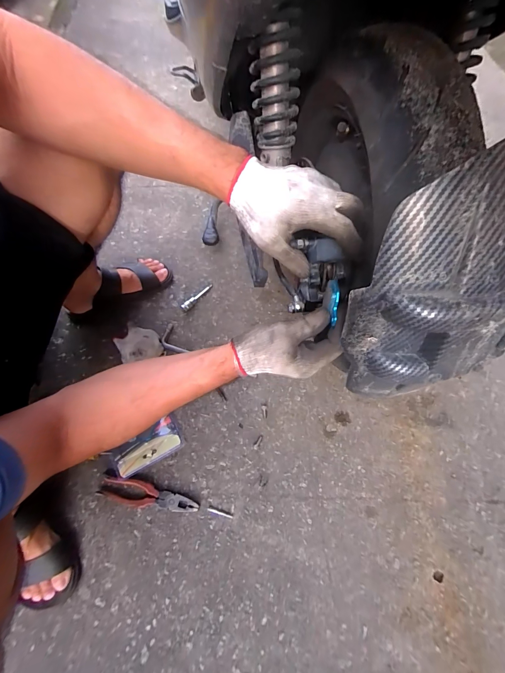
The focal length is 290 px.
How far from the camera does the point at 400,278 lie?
22.9 cm

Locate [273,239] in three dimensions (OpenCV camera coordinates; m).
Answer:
(0.023, -0.106, 0.316)

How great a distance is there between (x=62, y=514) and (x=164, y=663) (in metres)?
0.30

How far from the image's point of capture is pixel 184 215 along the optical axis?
861 mm

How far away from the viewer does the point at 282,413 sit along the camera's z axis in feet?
2.04

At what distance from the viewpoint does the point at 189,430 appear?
609 millimetres

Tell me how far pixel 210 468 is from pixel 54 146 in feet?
1.82

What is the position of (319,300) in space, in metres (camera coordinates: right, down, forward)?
(0.085, -0.046, 0.369)

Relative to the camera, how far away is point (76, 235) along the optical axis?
15.63 inches

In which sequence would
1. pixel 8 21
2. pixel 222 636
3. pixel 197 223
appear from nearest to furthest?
1. pixel 8 21
2. pixel 222 636
3. pixel 197 223

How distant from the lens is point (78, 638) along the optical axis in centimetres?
49.4

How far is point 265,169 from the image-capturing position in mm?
312

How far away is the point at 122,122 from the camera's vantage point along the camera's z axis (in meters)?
0.27

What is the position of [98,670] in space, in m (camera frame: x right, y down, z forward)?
(-0.255, 0.553, 0.480)

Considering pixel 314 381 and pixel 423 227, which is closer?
pixel 423 227

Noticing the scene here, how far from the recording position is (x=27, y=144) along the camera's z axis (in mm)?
321

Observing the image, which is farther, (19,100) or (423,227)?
(19,100)

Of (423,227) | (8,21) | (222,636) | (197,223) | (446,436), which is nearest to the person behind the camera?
(423,227)

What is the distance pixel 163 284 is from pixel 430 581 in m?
0.81

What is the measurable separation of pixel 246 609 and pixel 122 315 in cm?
65.5

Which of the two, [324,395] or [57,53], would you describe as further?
[324,395]

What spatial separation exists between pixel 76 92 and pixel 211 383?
0.31 metres

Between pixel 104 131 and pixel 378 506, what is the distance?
706 millimetres
